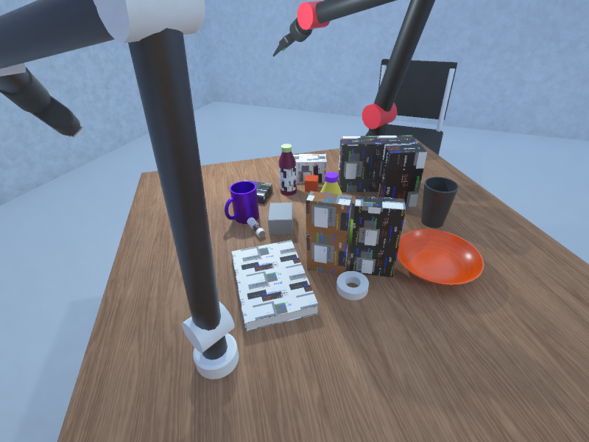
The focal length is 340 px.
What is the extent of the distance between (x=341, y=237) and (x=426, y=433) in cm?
34.9

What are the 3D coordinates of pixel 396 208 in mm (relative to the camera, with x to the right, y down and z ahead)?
(191, -23, 636)

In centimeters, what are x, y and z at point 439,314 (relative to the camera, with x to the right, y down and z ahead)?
(27.9, 18.0, 65.2)

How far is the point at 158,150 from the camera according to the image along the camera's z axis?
1.023 ft

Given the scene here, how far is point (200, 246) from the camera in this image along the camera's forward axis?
1.298ft

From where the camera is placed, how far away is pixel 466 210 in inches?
36.85

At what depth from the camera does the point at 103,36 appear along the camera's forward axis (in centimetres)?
27.5

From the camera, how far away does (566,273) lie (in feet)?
2.393

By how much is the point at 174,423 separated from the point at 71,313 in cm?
141.3

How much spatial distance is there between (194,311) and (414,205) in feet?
2.296

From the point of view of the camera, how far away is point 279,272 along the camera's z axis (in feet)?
2.382

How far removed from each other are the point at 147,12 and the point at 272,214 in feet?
2.129

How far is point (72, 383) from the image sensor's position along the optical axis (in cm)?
132.2

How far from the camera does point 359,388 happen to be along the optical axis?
1.771ft

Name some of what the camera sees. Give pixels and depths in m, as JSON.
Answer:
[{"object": "box", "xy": [376, 235], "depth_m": 0.679}, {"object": "block", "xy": [311, 183], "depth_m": 1.023}, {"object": "bowl", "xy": [439, 257], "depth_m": 0.778}, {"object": "mug", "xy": [243, 202], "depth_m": 0.876}]

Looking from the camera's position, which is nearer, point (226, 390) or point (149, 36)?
point (149, 36)

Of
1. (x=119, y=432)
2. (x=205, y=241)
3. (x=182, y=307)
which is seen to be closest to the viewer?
(x=205, y=241)

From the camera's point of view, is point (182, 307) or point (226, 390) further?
point (182, 307)
